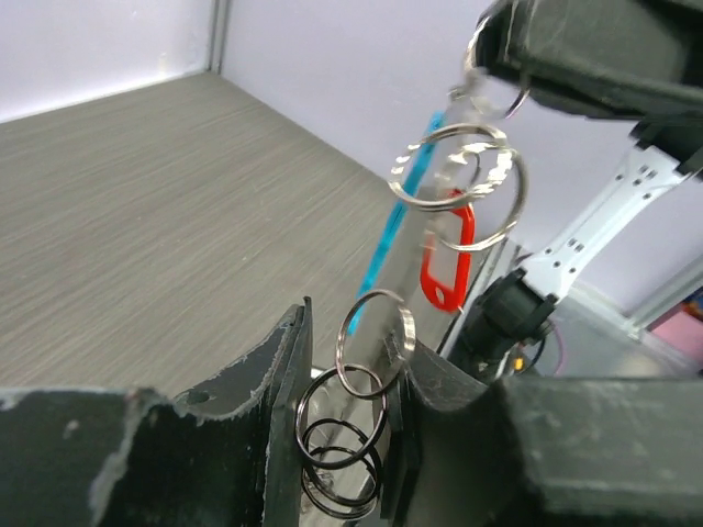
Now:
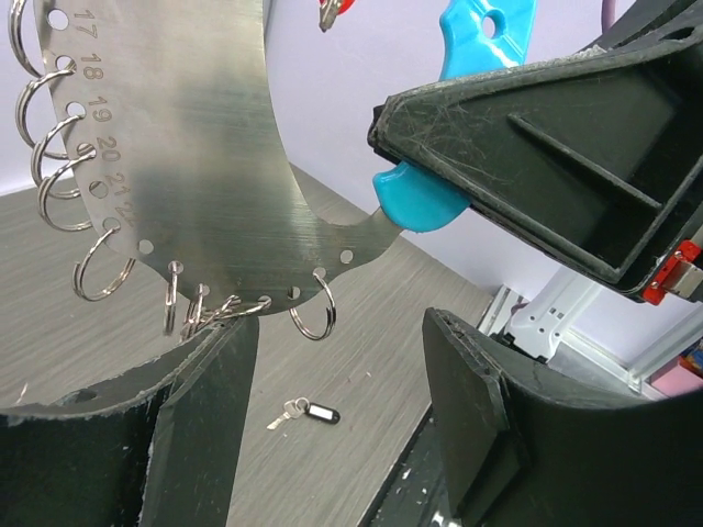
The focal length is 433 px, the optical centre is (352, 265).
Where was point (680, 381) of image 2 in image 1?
[682, 327]
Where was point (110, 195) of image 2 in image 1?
moved
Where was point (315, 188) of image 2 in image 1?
[296, 133]
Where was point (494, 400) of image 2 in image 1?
on the gripper
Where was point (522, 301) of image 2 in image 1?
[521, 252]
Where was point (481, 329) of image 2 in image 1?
[480, 281]
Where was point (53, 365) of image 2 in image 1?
[0, 332]
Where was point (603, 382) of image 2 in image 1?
[604, 332]
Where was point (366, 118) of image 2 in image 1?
[351, 51]
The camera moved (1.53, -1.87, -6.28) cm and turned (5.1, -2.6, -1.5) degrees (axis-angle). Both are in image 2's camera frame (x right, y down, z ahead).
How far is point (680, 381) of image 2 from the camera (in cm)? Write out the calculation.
Same point in image 1: (682, 327)
Lens distortion: small
Without the rotation = (682, 327) rotated by (-5.1, 2.6, 1.5) degrees = (718, 379)
Disparity in x = 718 - 680 = 38 px
Pixels from centre = 718 - 352 = 366 px
Depth = (focal length * move right - pixels from centre * move ahead) / disparity = (433 * 1.53 - 366 * (-6.28)) / 38 = (662.49 - (-2298.48)) / 38 = 2960.97 / 38 = 77.9 cm
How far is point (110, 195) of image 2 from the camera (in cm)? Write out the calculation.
Same point in image 1: it moved, so can't triangulate
Depth by eye ~ 10.8 cm
